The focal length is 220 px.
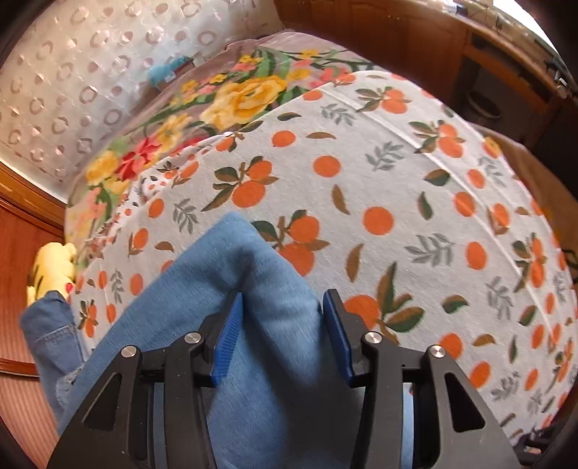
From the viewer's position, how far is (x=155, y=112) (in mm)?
744

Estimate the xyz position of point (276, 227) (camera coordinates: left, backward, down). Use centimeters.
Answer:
(0.5, -15.1, -1.0)

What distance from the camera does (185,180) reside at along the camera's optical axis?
0.611ft

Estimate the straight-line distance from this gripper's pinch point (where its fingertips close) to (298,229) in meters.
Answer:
0.05

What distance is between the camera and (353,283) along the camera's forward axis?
12.7 centimetres

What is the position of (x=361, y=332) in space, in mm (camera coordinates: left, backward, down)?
(-32, -82, 37)

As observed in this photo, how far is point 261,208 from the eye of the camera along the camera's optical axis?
0.517ft

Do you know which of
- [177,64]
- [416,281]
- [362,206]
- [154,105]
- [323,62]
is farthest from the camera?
[177,64]

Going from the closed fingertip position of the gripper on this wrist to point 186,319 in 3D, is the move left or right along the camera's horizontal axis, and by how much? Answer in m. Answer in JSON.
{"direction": "left", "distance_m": 0.060}

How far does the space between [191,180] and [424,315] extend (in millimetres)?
209

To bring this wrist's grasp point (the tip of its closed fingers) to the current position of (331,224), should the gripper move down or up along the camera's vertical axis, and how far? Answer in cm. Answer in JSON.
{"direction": "up", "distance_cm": 4.6}

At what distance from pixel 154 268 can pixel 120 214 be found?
44.9 centimetres

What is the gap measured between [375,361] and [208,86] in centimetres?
98.3

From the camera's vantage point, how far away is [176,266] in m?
0.14

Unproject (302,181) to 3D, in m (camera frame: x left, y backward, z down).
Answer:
(-0.013, -0.156, -0.044)

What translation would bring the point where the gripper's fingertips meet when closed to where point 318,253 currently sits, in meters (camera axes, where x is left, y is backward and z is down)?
(-0.021, -0.008, -0.028)

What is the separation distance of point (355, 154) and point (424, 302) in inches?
4.50

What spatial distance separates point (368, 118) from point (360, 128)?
16 millimetres

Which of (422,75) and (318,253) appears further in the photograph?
(422,75)

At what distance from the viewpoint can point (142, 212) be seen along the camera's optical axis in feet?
0.62

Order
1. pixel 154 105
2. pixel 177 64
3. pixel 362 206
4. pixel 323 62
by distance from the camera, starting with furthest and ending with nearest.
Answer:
pixel 177 64
pixel 154 105
pixel 323 62
pixel 362 206

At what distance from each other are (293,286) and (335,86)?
203 mm

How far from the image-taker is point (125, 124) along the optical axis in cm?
124.2

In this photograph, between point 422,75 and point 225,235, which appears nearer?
point 225,235

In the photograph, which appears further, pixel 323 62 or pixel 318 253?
pixel 323 62

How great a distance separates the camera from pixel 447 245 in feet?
0.38

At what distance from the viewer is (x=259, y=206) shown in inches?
6.25
